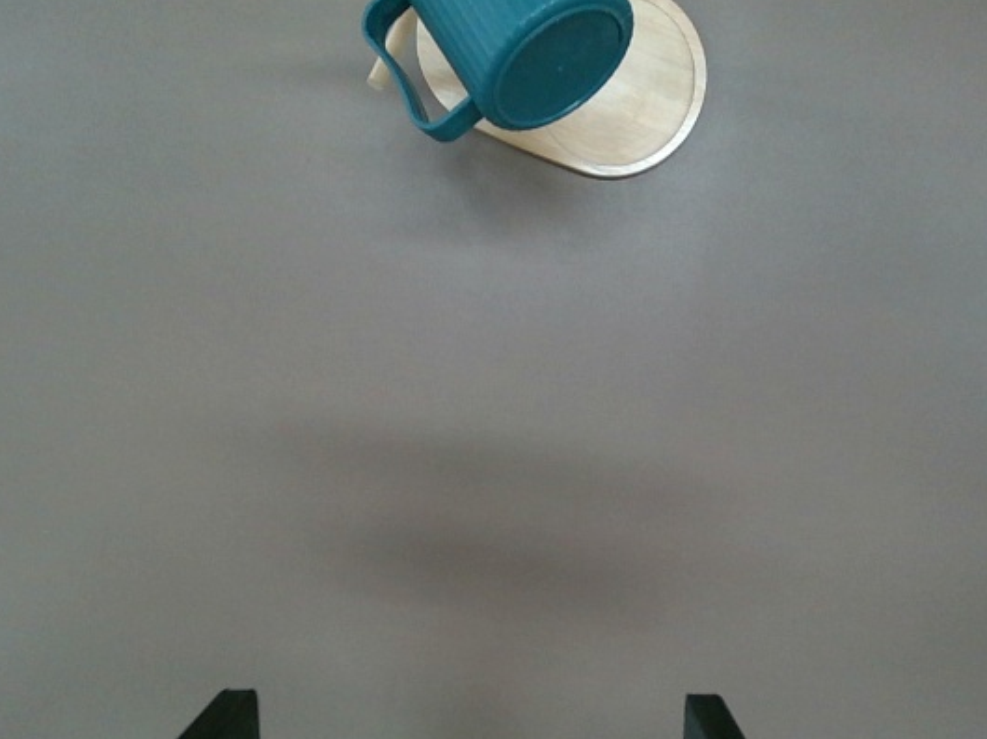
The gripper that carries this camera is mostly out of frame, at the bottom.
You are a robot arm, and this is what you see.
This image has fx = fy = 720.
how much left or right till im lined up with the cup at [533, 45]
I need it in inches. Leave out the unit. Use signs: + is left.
-0.6
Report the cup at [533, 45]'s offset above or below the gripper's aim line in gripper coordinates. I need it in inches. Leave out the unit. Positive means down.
-8.1
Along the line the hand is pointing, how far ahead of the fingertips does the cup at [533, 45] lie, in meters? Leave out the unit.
0.137
